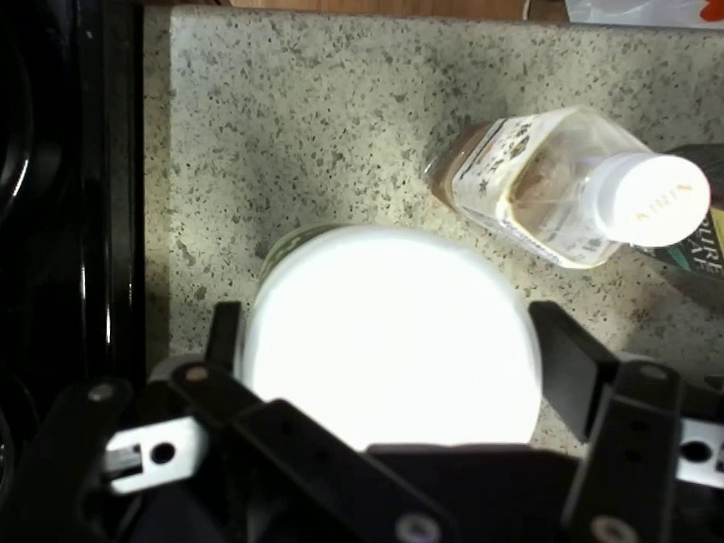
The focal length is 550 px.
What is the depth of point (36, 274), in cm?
36.4
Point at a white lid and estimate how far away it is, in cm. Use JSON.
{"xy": [648, 189], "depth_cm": 17.8}
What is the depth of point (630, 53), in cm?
36.7
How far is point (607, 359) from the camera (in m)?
0.128
